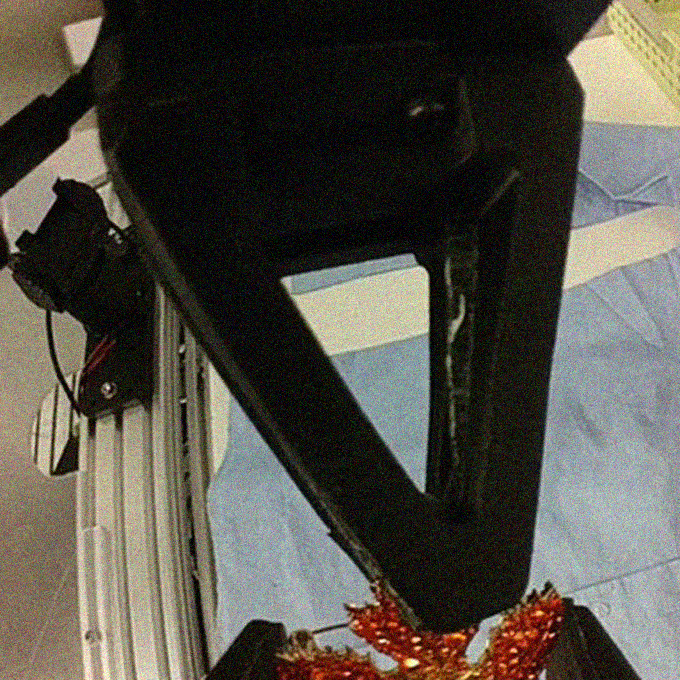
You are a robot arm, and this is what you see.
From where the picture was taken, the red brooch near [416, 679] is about nine centimetres away.
